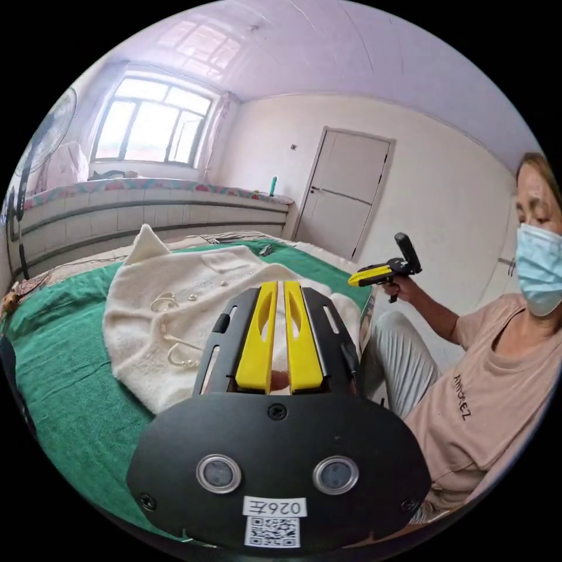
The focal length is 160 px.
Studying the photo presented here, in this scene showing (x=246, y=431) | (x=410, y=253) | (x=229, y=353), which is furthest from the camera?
(x=410, y=253)

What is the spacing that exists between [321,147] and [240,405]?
310.9cm

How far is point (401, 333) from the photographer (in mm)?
421

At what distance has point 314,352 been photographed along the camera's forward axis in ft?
0.241

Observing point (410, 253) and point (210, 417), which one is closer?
point (210, 417)

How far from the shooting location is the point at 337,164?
2.062 meters

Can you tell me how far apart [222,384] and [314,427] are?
4.0 centimetres

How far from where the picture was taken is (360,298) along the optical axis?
2.448ft

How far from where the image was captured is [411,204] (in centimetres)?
171.2

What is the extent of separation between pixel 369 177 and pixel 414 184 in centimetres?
67.1

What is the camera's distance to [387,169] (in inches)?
68.27

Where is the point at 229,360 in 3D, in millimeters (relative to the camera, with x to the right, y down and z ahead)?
(-25, 34, 69)

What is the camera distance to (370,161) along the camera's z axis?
1815mm

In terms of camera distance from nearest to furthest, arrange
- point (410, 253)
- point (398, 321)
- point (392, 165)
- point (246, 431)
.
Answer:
point (246, 431)
point (410, 253)
point (398, 321)
point (392, 165)

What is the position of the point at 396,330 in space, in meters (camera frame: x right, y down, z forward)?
(0.355, 0.139, 0.436)

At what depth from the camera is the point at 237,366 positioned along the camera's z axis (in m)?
0.067

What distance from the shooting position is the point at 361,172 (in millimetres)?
1940

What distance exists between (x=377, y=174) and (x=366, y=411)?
2789 millimetres

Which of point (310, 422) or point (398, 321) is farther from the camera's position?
point (398, 321)

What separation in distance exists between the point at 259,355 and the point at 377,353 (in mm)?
510

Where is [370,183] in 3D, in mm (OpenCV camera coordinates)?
(1269, -1494, 1927)

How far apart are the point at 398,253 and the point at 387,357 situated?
7.113 ft

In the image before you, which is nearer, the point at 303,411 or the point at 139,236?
the point at 303,411
